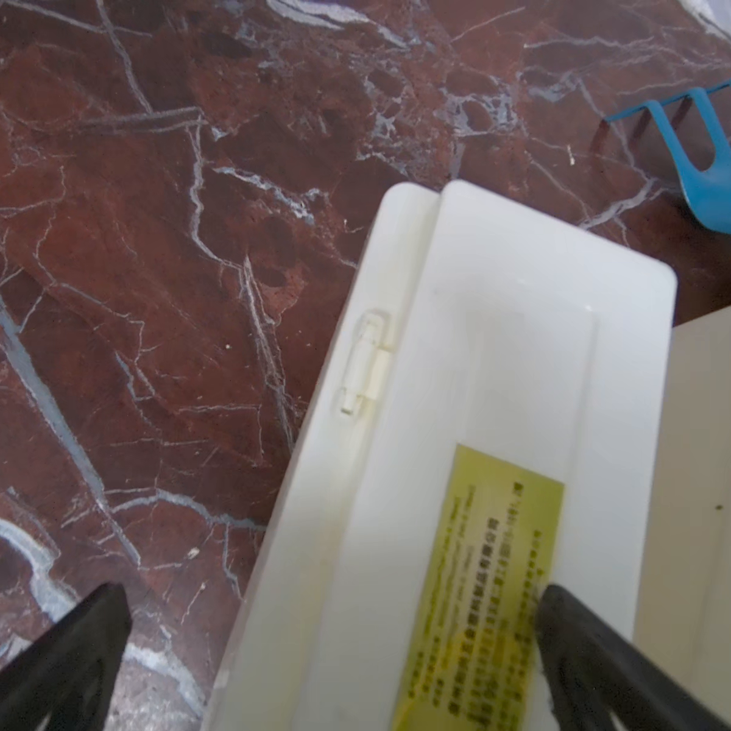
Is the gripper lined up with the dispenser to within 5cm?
no
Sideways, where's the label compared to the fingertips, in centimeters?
3.6 to the right
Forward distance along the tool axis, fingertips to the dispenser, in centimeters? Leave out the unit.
4.0
